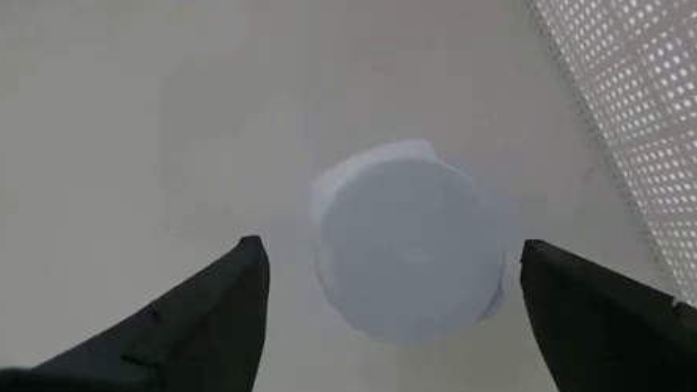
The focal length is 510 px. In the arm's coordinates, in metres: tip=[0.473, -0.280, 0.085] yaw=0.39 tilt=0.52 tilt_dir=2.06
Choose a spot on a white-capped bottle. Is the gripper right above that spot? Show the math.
White-capped bottle: pixel (409, 241)
Spot straight below the gripper: (405, 259)
Gap right in the image ≈ 0.001 m
Gap up in the image ≈ 0.004 m
Image right, in the arm's axes = (cos(yaw), sin(yaw)) = (cos(0.39), sin(0.39)) = (0.925, 0.380)
Image up, in the arm's axes = (-sin(yaw), cos(yaw)) = (-0.380, 0.925)
Move = gap right × image right + gap up × image up = 0.001 × (0.925, 0.380) + 0.004 × (-0.380, 0.925) = (-0.001, 0.004) m
New position = tip + move = (0.473, -0.280) + (-0.001, 0.004) = (0.472, -0.276) m
Distance to move = √((-0.001)² + 0.004²) = 0.004 m
Lined up (within 0.02 m)? 0.004 < 0.02, so yes
